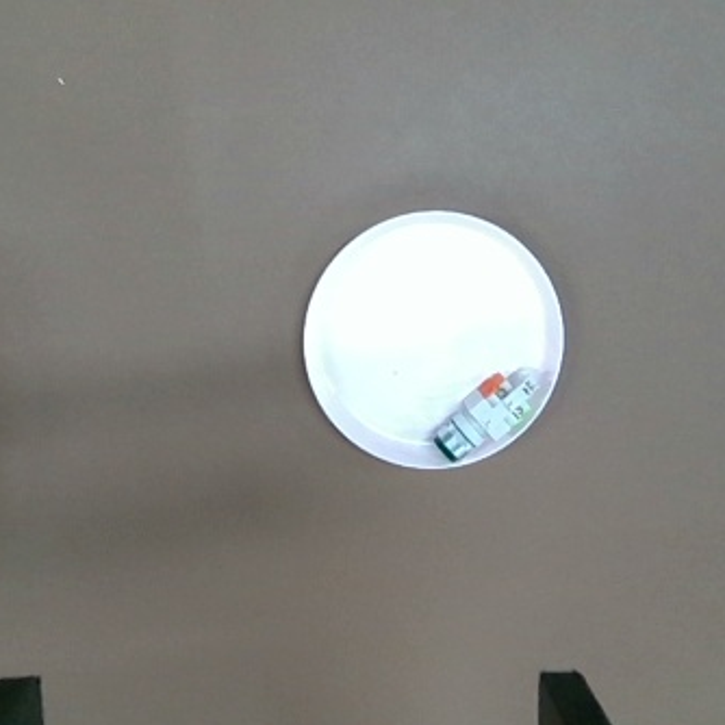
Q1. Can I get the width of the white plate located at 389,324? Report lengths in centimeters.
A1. I'd say 18.6 centimeters.

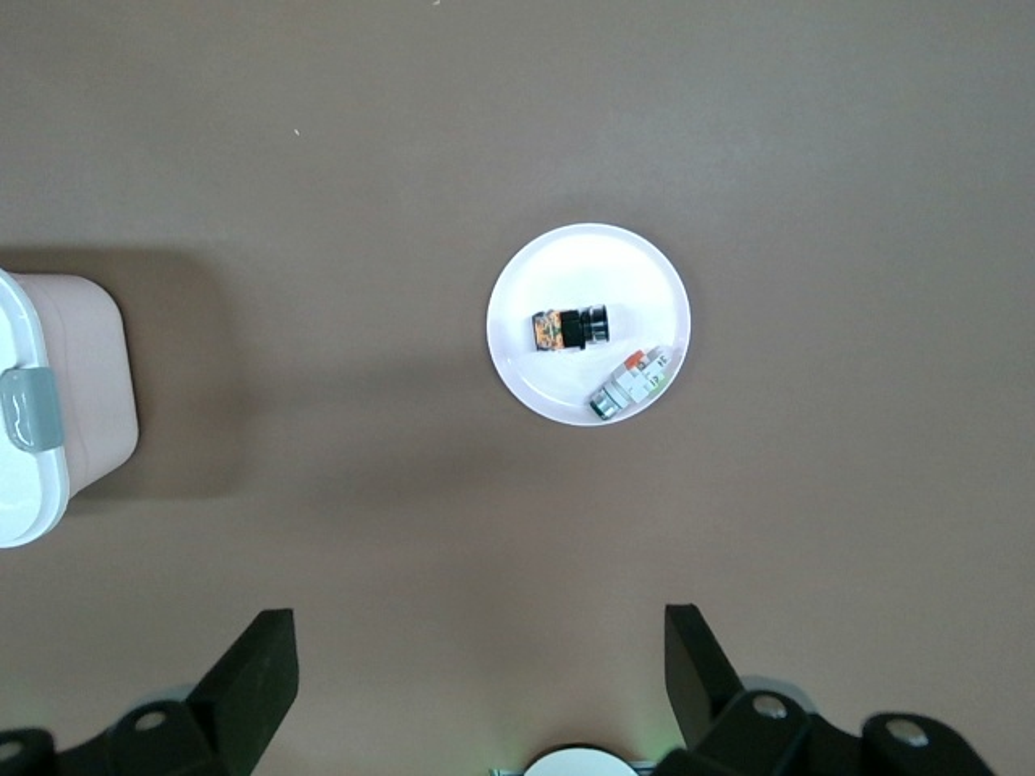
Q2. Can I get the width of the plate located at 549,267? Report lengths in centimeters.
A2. I'd say 18.5 centimeters.

